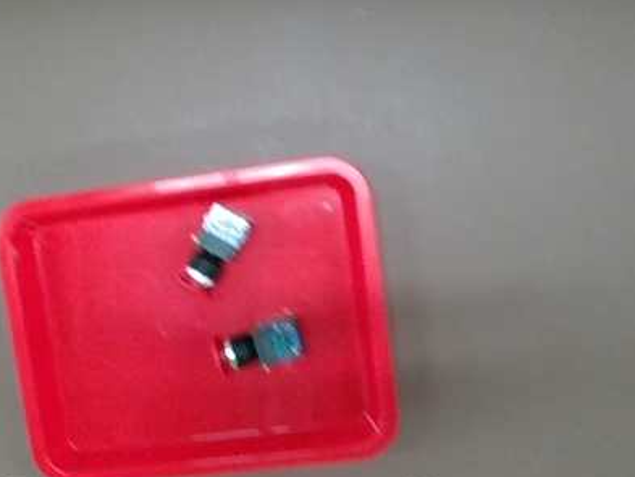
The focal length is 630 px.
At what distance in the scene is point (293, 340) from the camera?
1.753ft

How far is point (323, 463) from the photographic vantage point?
571mm

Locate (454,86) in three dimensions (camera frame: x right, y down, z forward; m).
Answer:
(0.116, -0.130, 0.553)

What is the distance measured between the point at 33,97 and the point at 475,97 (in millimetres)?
391

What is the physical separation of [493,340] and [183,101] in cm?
34.7

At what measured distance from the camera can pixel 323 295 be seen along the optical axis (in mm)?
561

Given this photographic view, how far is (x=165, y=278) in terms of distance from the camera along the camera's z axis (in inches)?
21.97

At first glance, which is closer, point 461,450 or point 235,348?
point 235,348

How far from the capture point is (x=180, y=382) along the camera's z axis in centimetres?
56.4

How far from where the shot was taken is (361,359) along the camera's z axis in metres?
0.56

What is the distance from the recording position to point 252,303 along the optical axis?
0.56 m

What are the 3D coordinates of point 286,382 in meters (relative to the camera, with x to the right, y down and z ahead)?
(-0.028, 0.131, 0.565)

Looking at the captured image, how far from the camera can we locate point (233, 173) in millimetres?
527

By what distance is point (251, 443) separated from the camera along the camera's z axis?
0.56 m

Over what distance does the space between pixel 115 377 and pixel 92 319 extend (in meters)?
0.06

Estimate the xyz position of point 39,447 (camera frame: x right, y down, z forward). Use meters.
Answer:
(-0.250, 0.188, 0.536)

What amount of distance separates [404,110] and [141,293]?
11.19 inches

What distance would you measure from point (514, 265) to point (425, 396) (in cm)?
14.0

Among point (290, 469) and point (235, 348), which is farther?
point (290, 469)

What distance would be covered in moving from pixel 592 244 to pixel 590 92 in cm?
13.0
